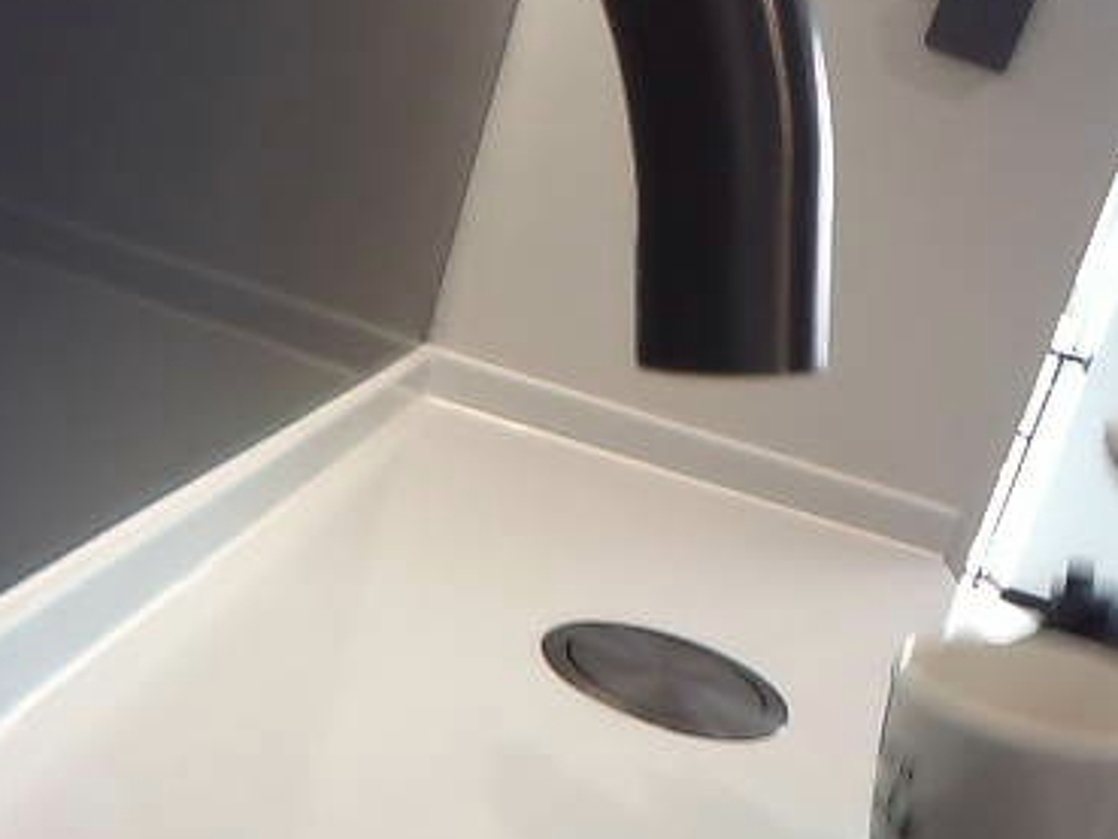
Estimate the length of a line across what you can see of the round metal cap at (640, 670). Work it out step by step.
Actual size ≈ 16.7 cm
Edge pixels: (546, 633), (783, 727)
Size in the image = √((783 − 546)² + (727 − 633)²) = 255 px
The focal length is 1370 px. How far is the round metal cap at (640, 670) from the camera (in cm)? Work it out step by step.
Distance = focal length × actual size / size in the image = 1370 × 16.7 / 255 = 89.7 cm
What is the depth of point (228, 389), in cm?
83.5
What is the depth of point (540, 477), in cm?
128.7
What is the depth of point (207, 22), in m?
0.646
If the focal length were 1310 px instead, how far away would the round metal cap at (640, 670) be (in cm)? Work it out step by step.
Distance = focal length × actual size / size in the image = 1310 × 16.7 / 255 = 85.8 cm
